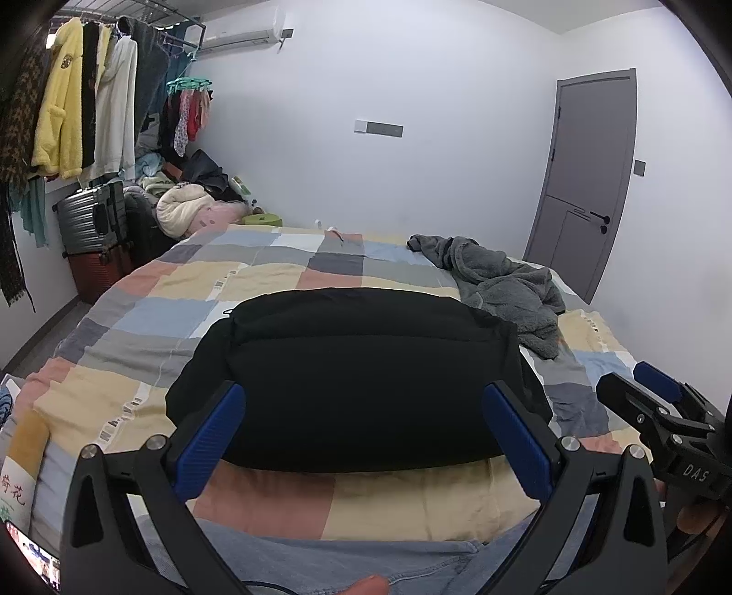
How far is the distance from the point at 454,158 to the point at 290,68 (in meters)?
1.405

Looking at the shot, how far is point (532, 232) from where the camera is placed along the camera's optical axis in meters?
2.040

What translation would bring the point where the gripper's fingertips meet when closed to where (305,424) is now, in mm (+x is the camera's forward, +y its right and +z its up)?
(144, -60, -94)

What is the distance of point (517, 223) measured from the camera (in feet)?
6.642

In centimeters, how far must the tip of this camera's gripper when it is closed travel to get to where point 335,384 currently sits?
18.0

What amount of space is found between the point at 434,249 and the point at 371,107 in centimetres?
131.9

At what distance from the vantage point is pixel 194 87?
117.4 centimetres

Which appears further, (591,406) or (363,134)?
(363,134)

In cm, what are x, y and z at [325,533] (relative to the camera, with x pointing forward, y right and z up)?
(26.4, -4.7, -29.2)

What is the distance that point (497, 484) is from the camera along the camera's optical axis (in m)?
0.332

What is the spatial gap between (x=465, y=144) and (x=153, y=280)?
6.795 feet

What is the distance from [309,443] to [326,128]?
2023 millimetres

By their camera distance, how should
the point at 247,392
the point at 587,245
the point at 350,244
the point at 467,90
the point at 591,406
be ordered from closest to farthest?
the point at 247,392, the point at 591,406, the point at 350,244, the point at 587,245, the point at 467,90

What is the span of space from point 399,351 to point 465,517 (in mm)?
267

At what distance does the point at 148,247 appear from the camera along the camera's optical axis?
1.461m

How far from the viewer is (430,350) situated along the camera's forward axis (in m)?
0.341

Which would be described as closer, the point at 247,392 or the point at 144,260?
the point at 247,392

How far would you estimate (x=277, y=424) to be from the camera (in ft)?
0.883

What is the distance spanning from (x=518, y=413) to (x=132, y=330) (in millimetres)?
739

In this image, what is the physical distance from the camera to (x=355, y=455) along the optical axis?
0.284 m

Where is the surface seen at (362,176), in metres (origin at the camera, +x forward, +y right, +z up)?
(1.910, 0.000, 0.916)

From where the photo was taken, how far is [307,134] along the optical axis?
5.724 feet

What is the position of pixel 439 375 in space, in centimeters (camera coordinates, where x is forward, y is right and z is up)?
(31.9, 9.2, -8.7)

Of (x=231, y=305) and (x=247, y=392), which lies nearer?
(x=247, y=392)

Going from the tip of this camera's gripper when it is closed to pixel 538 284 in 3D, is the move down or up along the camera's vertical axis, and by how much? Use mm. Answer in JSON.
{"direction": "up", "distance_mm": 90}

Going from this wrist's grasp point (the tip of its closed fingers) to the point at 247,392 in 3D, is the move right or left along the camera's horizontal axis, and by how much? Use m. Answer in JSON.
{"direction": "left", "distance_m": 0.126}

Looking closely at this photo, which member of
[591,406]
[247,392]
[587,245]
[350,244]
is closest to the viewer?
[247,392]
